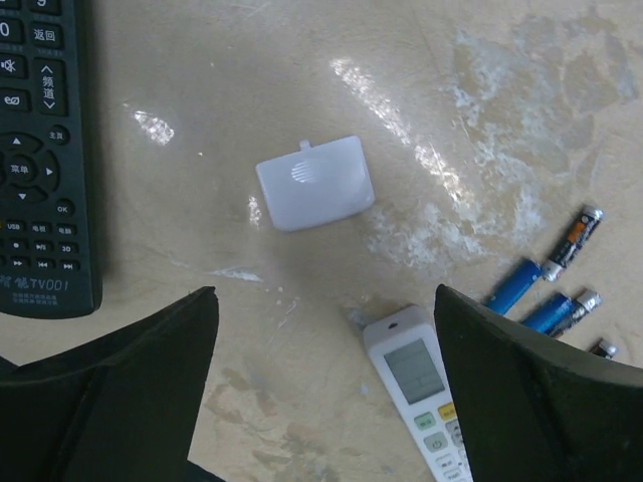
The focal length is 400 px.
right of the claw: the slim white remote at pixel (403,346)? Write 1 for yes and 0 for no.

1

L/R offset to the black remote at pixel (50,278) from the tips?

Should be 11.7 cm to the left.

Forward gap along the approach axis between gripper tips and the black remote at pixel (50,278)?

About 1.4 cm.

how much further forward from the jaw tips to the slim white remote at pixel (403,346)

0.6 cm in the pointing direction.

